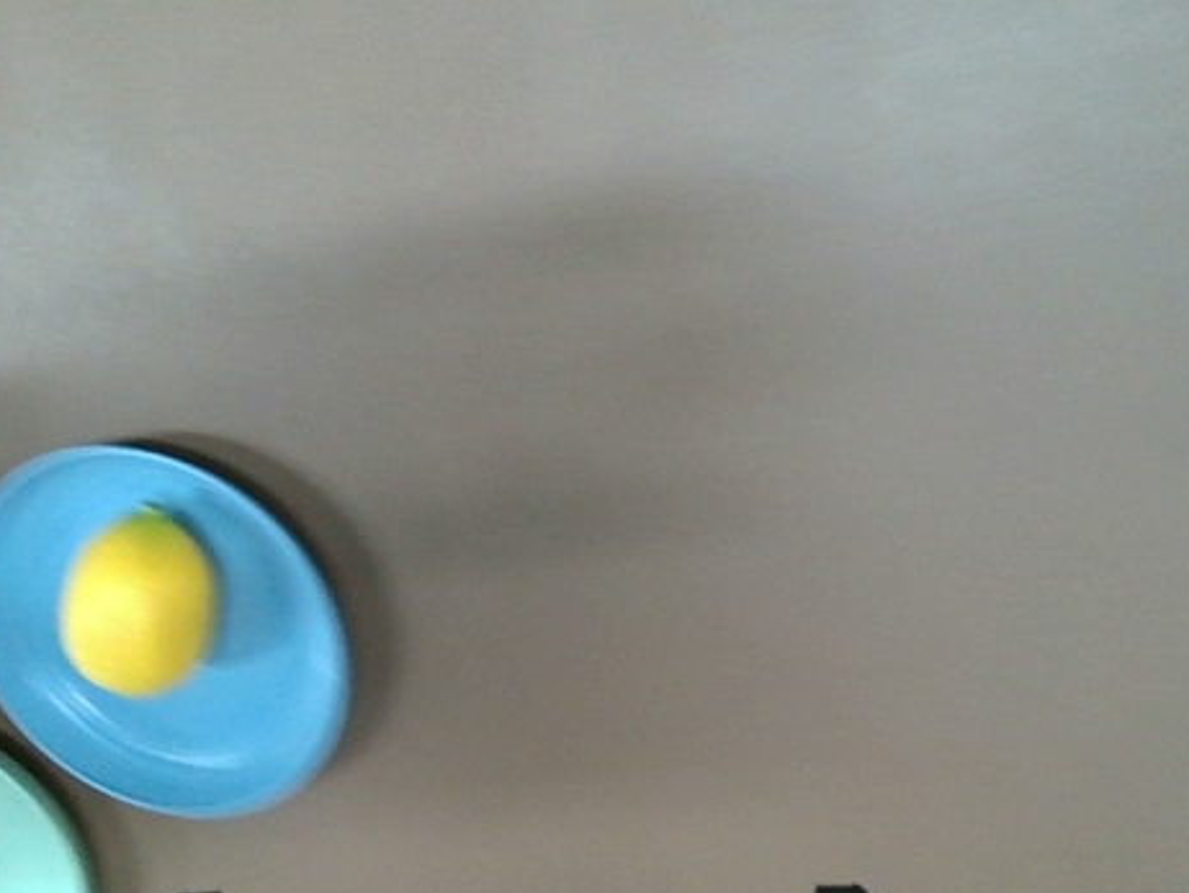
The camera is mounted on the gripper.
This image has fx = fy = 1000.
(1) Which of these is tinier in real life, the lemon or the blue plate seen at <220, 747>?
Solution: lemon
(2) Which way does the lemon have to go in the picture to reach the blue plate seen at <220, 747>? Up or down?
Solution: down
